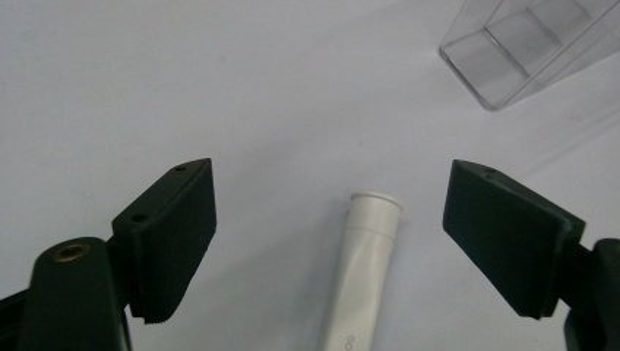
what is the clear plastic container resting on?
a plain white surface
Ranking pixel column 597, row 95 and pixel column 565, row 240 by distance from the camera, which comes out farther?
It would be pixel column 597, row 95.
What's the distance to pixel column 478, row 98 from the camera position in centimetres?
I'd say 20.2 centimetres.
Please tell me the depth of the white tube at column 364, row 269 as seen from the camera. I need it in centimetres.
Close to 14.0 centimetres.
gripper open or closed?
open
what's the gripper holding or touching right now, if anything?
nothing
